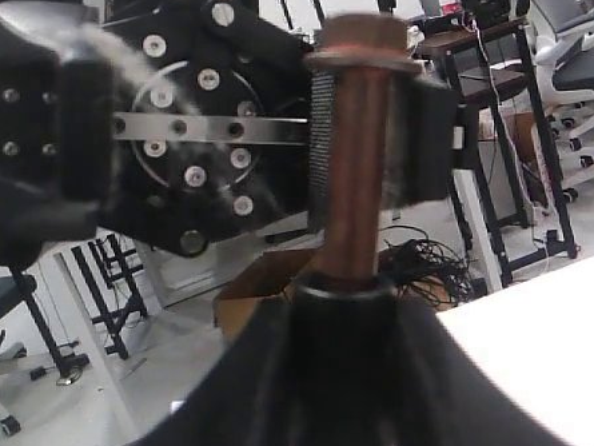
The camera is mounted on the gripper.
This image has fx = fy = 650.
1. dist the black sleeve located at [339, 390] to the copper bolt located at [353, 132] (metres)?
0.041 m.
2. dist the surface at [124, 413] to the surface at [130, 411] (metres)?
0.044 m.
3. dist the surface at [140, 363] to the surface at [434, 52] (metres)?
1.629 m.
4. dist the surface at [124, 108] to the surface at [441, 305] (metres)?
1.911 m.
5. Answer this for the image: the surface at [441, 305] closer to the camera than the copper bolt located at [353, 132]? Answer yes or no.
No.
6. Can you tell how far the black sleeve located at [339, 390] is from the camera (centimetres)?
10.7 cm.
